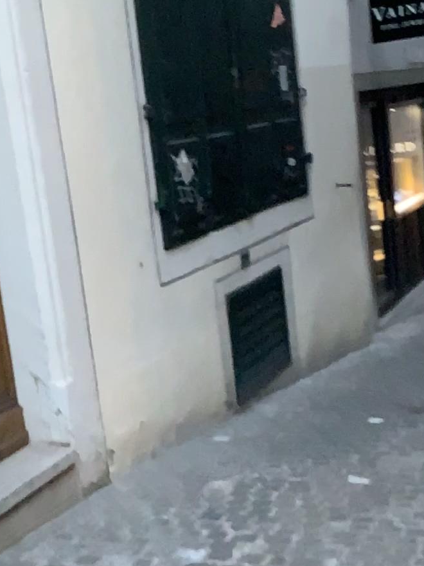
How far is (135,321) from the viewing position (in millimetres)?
4652

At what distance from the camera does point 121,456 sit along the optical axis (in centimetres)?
455

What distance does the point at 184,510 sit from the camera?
401cm

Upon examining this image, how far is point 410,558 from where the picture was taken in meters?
3.36

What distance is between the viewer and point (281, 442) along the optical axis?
16.1 feet

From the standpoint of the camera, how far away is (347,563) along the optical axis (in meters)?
3.36

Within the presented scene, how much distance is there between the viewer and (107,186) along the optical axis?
4.51 meters

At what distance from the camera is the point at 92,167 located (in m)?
4.43

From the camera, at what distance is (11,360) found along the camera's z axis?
4.12m
